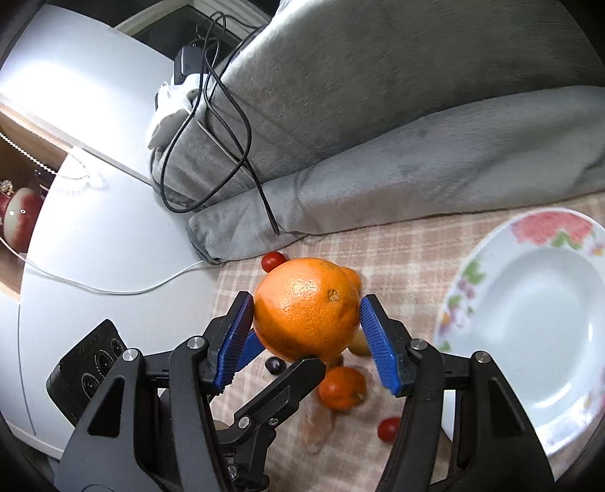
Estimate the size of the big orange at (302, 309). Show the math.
True size ≈ 5.4 cm
Endpoints: (255, 309), (359, 309)
Size in pixels = 359 - 255 = 104 px
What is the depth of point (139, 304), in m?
0.334
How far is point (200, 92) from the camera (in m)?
0.198
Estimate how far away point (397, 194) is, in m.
0.186
